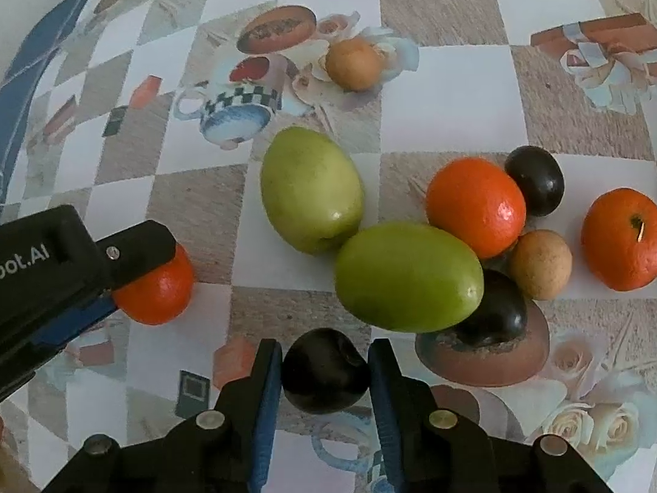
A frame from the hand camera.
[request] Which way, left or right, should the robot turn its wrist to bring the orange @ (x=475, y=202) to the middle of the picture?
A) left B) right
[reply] B
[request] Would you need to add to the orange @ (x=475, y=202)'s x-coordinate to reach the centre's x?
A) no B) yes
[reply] A
